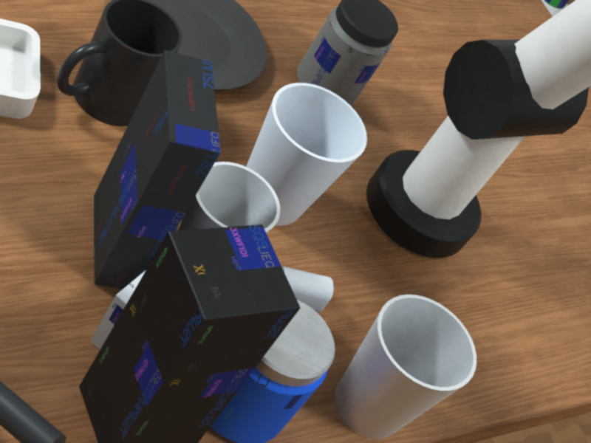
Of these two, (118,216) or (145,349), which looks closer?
(145,349)

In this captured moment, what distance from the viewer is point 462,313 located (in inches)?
44.13

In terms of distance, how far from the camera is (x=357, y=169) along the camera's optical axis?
118.5 centimetres

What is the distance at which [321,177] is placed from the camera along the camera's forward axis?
102.7 centimetres

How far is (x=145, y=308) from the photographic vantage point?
2.601ft

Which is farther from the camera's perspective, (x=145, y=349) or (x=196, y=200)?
(x=196, y=200)

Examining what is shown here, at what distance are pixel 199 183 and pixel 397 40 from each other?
544mm

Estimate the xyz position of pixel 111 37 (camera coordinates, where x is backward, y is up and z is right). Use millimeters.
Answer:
(-1013, 157, -157)

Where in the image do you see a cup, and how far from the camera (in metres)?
(419, 351), 0.989 metres

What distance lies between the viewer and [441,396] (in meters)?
0.917

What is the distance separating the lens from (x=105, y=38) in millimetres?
1020

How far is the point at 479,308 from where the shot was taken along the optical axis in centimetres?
113.5

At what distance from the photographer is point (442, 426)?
102.4 cm

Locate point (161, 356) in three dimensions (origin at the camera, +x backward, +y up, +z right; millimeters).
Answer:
(-778, -88, -88)

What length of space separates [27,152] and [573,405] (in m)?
0.548

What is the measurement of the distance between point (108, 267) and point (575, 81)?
0.411 metres

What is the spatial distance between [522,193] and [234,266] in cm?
58.9

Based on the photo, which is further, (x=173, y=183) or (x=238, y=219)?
(x=238, y=219)
